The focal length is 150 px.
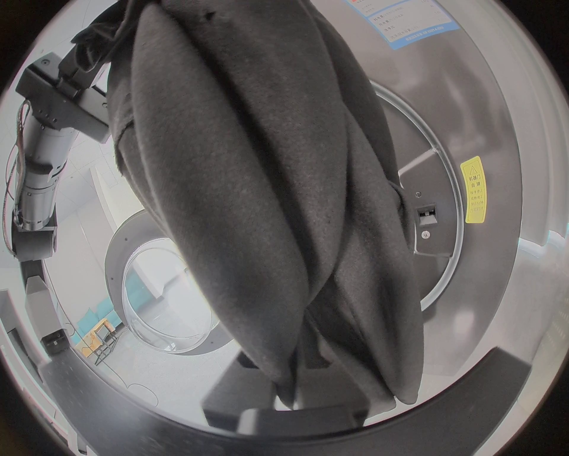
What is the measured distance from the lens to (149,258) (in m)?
0.30

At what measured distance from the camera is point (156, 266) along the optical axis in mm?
308

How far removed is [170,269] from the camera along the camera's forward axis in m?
0.32

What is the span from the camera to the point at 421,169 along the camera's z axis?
0.317 feet

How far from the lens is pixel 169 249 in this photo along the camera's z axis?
1.043 ft

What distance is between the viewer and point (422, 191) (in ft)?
0.35

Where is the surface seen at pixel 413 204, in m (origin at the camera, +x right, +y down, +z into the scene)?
(0.120, -0.021, 0.116)

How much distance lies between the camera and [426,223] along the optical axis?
11.4 centimetres

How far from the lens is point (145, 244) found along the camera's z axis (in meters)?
0.30

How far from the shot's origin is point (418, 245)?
130 mm

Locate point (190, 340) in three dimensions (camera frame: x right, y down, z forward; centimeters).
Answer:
(-25.8, 31.0, 31.9)
